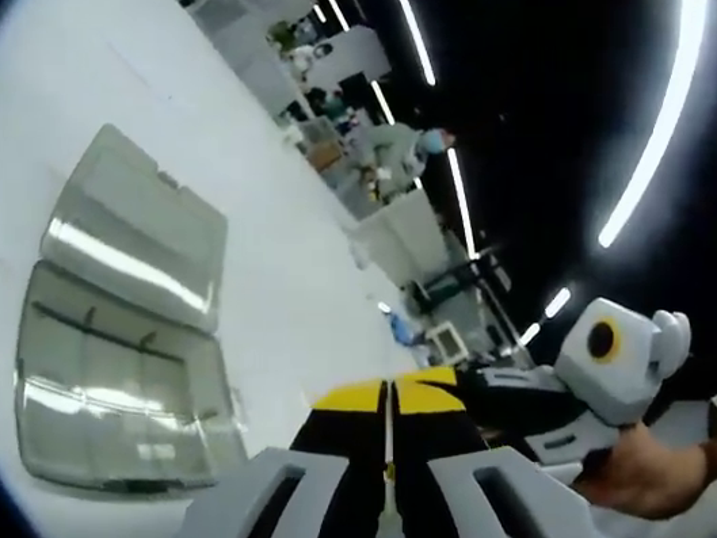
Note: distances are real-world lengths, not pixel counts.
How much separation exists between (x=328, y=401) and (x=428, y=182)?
190.38 inches

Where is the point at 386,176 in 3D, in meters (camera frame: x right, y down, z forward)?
(0.159, -0.530, 1.597)

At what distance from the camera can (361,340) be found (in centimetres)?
67.5

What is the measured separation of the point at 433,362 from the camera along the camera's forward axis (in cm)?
120.5

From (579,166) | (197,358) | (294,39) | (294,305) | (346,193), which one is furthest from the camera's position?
(294,39)

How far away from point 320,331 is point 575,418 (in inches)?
17.30

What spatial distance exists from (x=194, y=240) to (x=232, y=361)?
13.0 cm

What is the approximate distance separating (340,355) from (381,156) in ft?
4.538

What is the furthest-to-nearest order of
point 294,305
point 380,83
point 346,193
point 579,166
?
point 380,83 > point 579,166 > point 346,193 > point 294,305

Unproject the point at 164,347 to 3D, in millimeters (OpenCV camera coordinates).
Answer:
(-158, 64, 189)

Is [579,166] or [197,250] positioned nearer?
[197,250]

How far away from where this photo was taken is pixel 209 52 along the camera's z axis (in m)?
0.626

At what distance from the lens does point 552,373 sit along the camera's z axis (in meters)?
0.163

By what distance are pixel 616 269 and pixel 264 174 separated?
3.424 m

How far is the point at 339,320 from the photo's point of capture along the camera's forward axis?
624 millimetres

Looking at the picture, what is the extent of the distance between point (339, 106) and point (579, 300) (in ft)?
13.696

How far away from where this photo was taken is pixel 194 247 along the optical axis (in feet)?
0.756

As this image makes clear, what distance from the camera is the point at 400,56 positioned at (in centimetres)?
407.3

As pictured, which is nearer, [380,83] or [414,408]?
[414,408]

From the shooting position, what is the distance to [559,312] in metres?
3.546

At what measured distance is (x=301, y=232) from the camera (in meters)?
0.698

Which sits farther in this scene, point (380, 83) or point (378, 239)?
point (380, 83)

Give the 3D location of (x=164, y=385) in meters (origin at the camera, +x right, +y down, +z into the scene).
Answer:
(-0.157, 0.094, 0.179)
